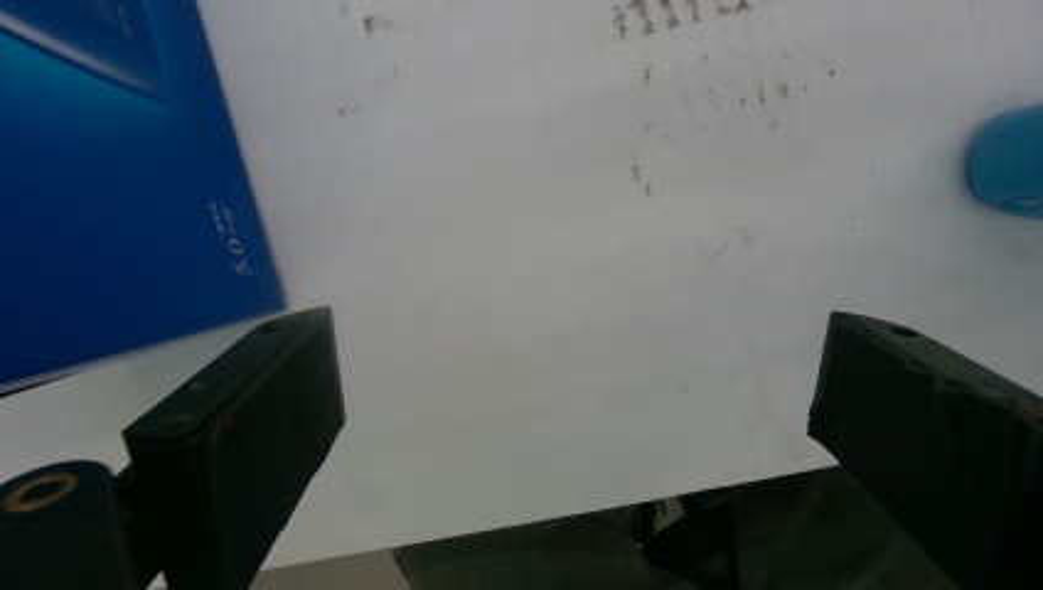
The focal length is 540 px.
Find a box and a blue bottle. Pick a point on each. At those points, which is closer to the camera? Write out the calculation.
Box: at (136, 259), depth: about 18.1 cm
Blue bottle: at (1004, 165), depth: about 22.5 cm
Depths: 18.1 < 22.5
Closer: box
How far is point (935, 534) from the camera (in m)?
0.070
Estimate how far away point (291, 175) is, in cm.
26.2
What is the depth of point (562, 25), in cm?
24.7
